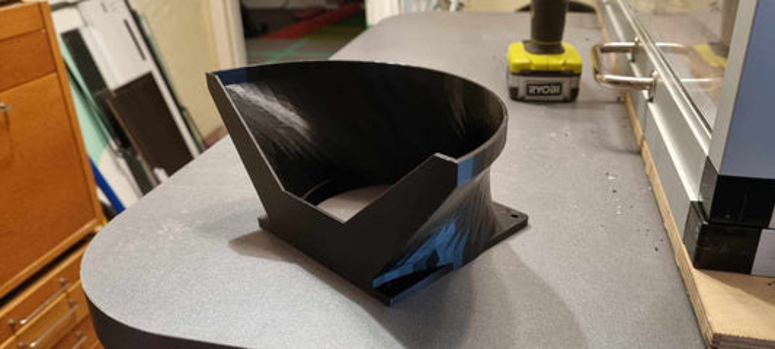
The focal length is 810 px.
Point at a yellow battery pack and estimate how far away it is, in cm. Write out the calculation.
Pixel: (544, 74)
Endpoints: (508, 71), (580, 76)
Size in pixels = √((580 - 508)² + (76 - 71)²) = 72 px
Physical size ≈ 8.1 cm
Distance from the camera = focal length × physical size / size in pixels = 810 × 8.1 / 72 = 91.1 cm
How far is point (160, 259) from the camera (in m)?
0.604
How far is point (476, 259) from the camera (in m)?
0.598
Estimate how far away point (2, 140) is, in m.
1.046
